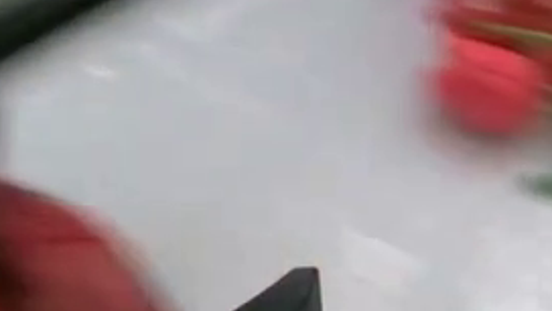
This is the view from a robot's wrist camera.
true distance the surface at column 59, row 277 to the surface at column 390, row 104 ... 172 mm
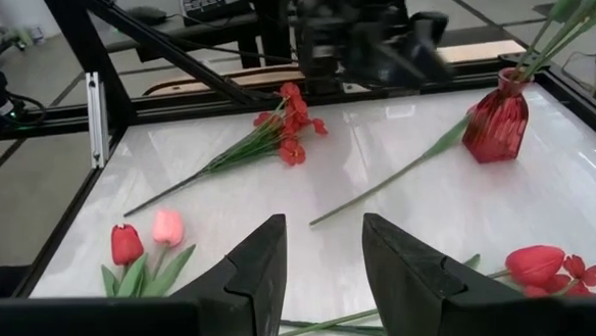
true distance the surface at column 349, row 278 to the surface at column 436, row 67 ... 222 mm
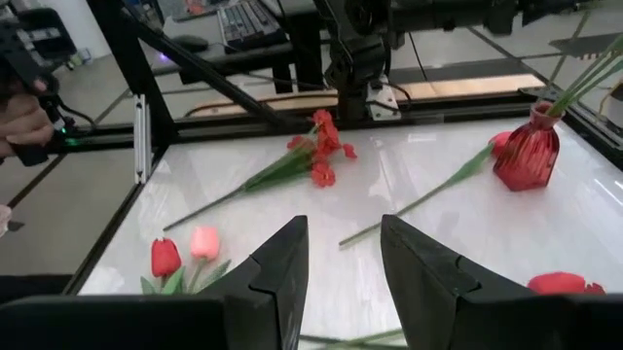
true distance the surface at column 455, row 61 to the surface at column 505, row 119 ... 2707 mm
